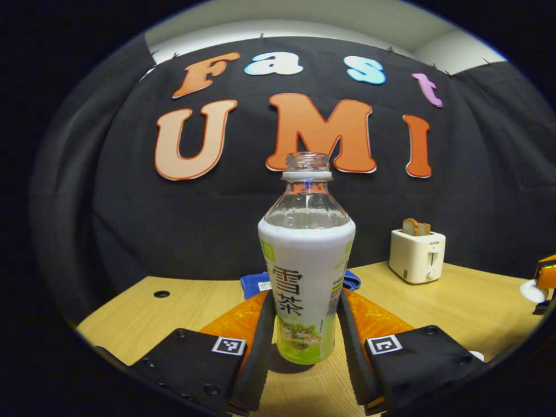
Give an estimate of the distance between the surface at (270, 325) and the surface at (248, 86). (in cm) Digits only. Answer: 71.8
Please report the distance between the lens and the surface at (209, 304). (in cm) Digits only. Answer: 38.4
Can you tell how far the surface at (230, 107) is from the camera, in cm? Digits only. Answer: 51.1
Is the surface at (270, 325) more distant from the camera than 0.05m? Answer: yes
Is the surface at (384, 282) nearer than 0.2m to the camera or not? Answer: no
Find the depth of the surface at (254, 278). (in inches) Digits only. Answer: 18.4
